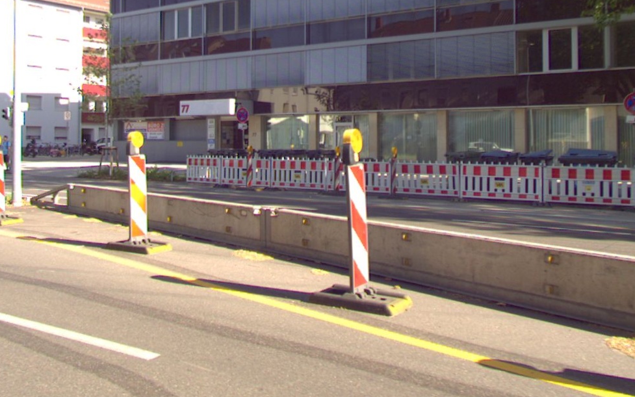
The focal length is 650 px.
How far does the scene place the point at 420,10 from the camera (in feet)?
98.7

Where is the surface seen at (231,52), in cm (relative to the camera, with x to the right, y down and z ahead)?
(-494, -812, 3623)

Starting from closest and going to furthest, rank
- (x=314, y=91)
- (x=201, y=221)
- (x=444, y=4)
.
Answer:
(x=201, y=221)
(x=444, y=4)
(x=314, y=91)

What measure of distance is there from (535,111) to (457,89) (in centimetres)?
350

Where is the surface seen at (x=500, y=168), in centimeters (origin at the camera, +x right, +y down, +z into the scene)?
(492, -81, 1769)

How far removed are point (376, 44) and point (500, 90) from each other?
6.36 meters

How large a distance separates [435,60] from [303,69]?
7.26 metres

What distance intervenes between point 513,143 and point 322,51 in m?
10.4

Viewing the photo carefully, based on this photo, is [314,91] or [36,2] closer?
[314,91]

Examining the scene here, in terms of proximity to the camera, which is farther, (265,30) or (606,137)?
(265,30)

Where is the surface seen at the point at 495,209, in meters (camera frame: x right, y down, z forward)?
(4.35, 0.23, 16.23)

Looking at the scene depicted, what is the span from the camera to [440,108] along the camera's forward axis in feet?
98.5

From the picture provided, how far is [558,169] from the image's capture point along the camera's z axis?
16.9m

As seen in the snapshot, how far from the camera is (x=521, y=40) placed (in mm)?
28368

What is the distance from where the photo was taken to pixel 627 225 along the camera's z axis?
12.4 m

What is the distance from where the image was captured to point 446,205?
17254 mm

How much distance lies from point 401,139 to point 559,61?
904cm

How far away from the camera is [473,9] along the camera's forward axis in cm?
2884

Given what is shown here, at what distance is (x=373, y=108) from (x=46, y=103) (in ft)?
129

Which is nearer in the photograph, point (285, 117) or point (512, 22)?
point (512, 22)

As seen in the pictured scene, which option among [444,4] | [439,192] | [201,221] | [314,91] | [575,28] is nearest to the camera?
[201,221]

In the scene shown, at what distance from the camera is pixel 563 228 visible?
11483 mm

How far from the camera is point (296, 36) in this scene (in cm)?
3393
